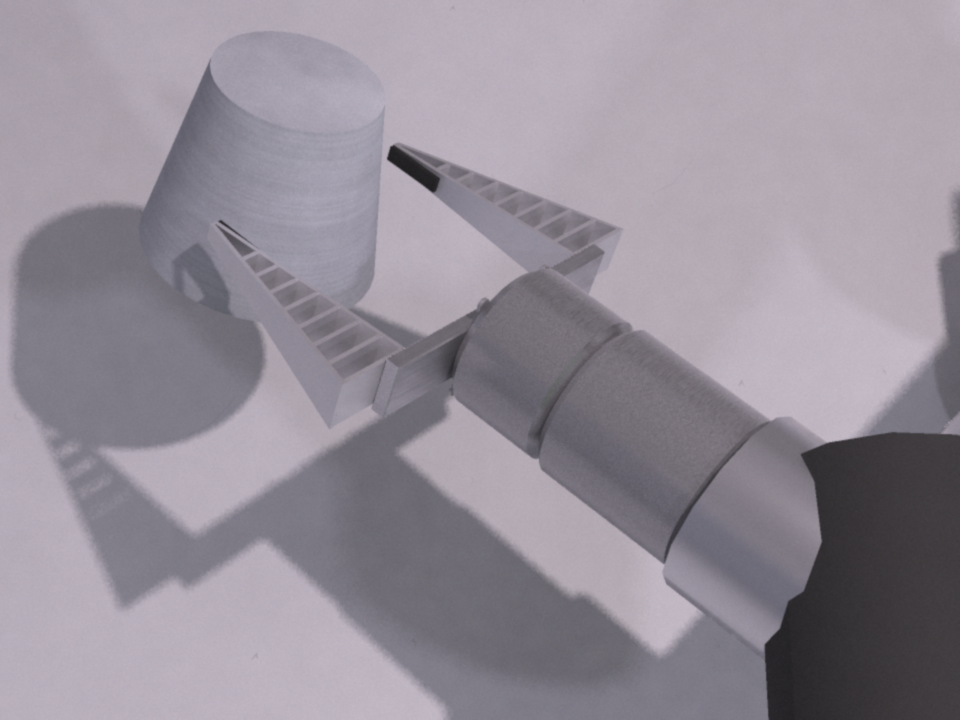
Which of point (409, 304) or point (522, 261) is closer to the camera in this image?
point (522, 261)

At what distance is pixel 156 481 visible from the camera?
2.688 ft

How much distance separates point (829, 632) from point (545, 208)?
8.70 inches

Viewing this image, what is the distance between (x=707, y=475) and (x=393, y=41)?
1.345ft

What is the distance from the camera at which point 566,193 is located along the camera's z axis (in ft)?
2.94

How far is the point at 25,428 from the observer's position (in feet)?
2.72

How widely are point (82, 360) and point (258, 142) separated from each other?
231mm

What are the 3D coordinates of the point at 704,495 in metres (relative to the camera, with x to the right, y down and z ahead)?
(0.070, 0.042, 0.590)

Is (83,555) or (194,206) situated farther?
(83,555)

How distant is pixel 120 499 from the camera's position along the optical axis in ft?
2.67

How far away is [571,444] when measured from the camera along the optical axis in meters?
0.61

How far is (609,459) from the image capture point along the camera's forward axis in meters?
0.61

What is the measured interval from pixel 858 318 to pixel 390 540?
24.0 cm

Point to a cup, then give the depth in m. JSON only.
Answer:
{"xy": [273, 170], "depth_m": 0.657}

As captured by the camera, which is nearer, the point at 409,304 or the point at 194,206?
the point at 194,206

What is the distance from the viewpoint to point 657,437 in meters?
0.60

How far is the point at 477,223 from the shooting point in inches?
27.97

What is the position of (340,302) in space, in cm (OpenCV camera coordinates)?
(-5.2, -2.1, 69.9)
